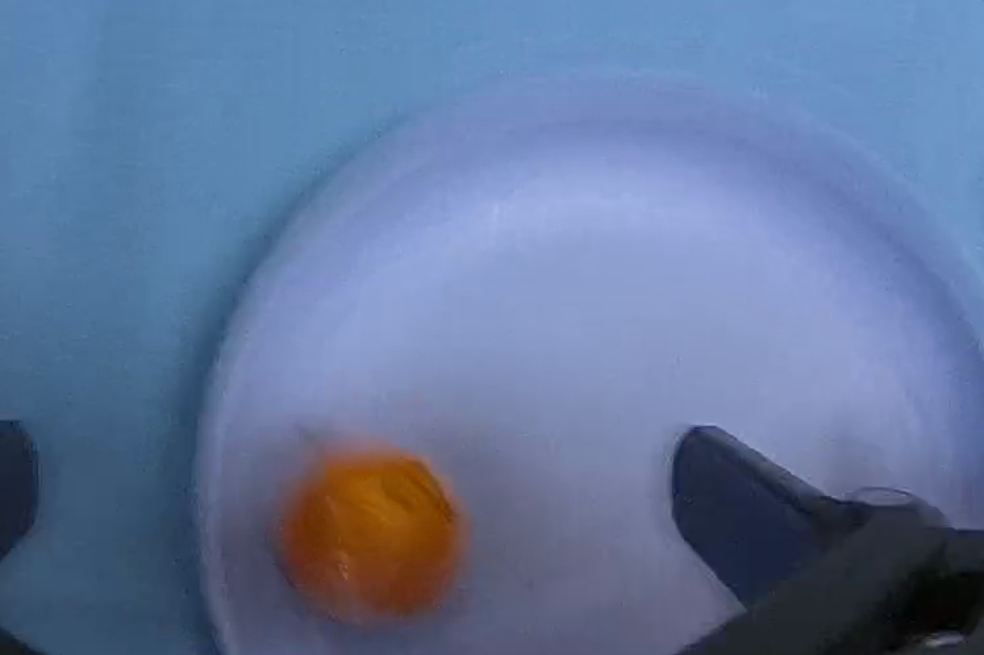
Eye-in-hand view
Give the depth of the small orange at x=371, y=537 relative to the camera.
18.2cm.
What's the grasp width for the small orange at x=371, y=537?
I'd put it at 3.7cm.
